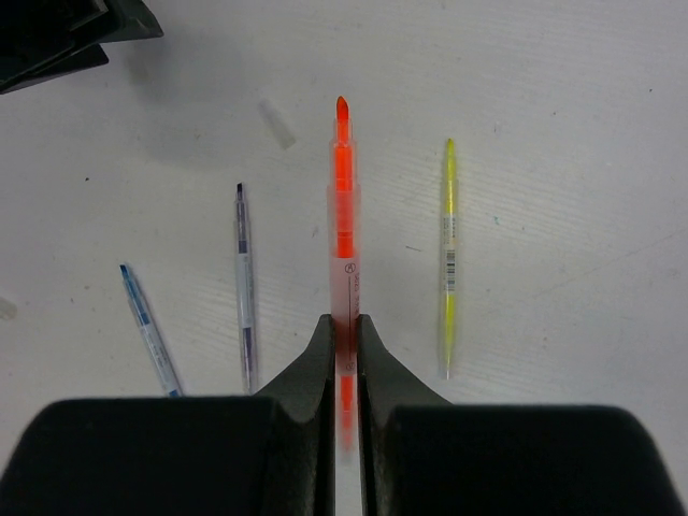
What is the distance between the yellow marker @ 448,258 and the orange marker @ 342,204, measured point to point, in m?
Best guess: 0.149 metres.
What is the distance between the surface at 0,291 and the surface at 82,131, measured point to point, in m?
Best guess: 0.134 metres.
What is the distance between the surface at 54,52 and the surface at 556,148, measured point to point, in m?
Best guess: 0.262 metres.
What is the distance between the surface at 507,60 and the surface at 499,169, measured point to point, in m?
Best guess: 0.064 metres.
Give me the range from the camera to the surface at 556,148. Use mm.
248 millimetres or so.
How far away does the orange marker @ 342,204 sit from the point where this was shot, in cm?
Looks like 11.9 centimetres.
